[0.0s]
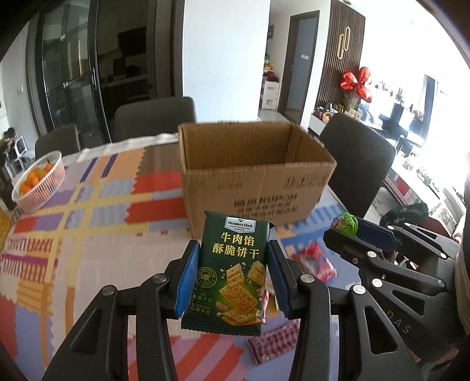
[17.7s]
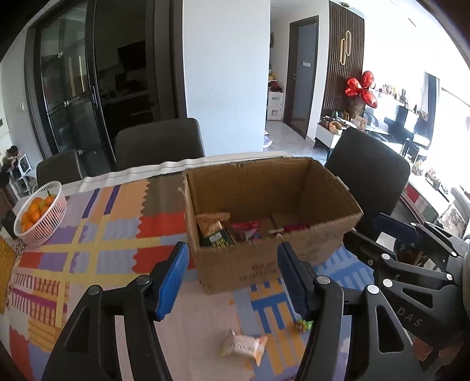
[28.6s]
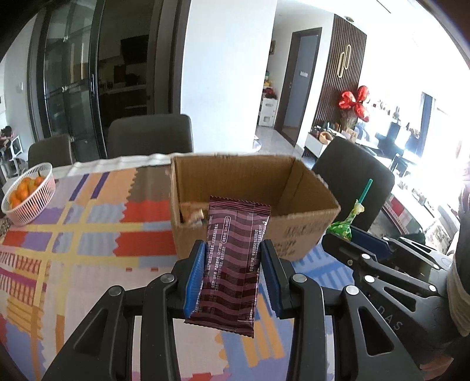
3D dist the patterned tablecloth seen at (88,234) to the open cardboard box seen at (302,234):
16.7 inches
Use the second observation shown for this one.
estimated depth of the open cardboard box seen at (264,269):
9.2 inches
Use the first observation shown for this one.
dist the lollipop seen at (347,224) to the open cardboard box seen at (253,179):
5.1 inches
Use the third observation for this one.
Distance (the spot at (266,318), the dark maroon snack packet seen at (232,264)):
7.9 inches
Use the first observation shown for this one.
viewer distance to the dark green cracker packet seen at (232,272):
4.1 inches
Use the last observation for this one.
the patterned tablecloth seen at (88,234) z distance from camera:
11.8 inches
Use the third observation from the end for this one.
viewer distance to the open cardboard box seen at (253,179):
8.9 inches
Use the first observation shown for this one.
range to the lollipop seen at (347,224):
5.0 inches
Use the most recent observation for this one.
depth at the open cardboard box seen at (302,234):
9.6 inches
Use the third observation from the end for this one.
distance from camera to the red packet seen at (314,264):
10.6 inches
